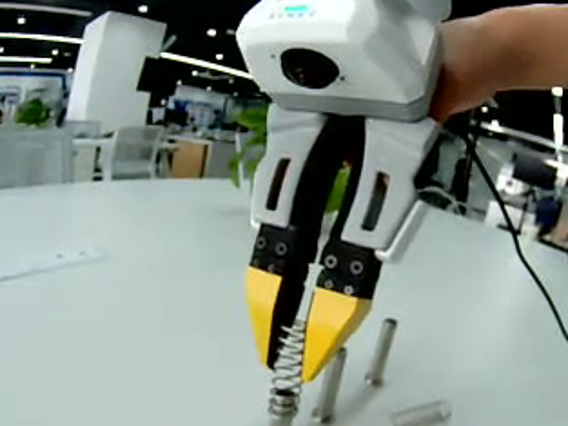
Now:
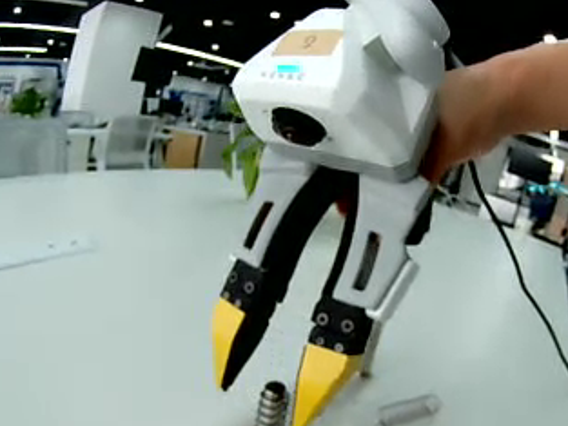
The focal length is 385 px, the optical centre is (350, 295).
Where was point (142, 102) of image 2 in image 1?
[147, 112]
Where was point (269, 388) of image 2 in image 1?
[279, 394]
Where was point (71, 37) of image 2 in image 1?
[76, 47]
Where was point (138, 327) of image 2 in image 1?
[149, 336]
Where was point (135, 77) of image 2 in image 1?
[140, 87]
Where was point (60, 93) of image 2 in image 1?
[65, 103]
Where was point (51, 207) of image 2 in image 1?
[59, 217]
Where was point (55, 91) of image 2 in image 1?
[60, 101]
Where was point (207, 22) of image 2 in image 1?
[211, 32]
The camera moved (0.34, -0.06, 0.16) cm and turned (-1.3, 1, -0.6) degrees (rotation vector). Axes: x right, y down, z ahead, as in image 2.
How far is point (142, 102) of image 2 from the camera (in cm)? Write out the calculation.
In image 1: (147, 112)
Lens distortion: too large to triangulate
Estimated depth ≈ 475.9 cm
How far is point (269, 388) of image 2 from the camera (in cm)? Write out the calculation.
In image 1: (279, 394)
Lens distortion: small
Corrected for the turn = (279, 394) rotated by (1.3, -1, 0.6) degrees = (271, 384)
Parallax in y = 384 - 388 = -4 px, too small to triangulate
Estimated depth ≈ 18.5 cm
